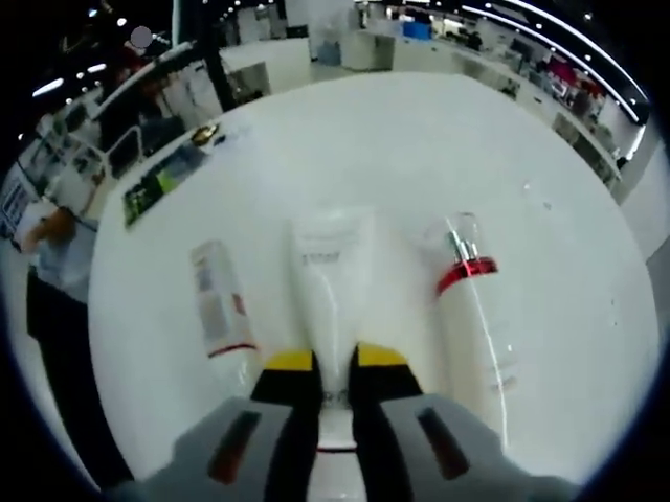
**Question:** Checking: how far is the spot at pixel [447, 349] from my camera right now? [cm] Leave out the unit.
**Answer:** 11.9

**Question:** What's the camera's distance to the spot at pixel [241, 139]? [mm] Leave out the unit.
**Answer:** 262

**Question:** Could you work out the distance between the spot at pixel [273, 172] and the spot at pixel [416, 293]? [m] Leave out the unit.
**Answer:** 0.181

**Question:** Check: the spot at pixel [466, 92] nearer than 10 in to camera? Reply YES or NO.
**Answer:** NO

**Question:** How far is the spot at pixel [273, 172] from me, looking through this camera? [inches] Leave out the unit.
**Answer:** 8.5

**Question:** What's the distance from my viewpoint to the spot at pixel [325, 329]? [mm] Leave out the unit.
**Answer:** 100

